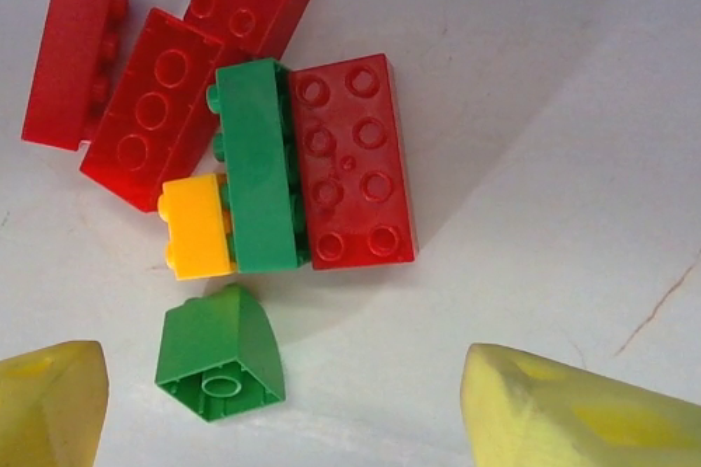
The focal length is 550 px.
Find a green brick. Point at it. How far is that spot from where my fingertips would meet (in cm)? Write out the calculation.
Where the fingertips would meet: at (285, 369), depth ~ 9.4 cm
Green brick: at (219, 368), depth ~ 17.7 cm
Forward = object depth - fingertip depth = 17.7 - 9.4 = 8.3 cm
Right of the fingertips ~ -2.0 cm
Down from the fingertips ~ 2.9 cm
Distance = sqrt(forward**2 + right**2 + down**2) = sqrt(8.3**2 + (-2.0)**2 + 2.9**2) = 9.0 cm
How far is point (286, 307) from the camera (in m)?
0.20
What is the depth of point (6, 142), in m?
0.24
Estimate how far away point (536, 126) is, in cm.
17.0
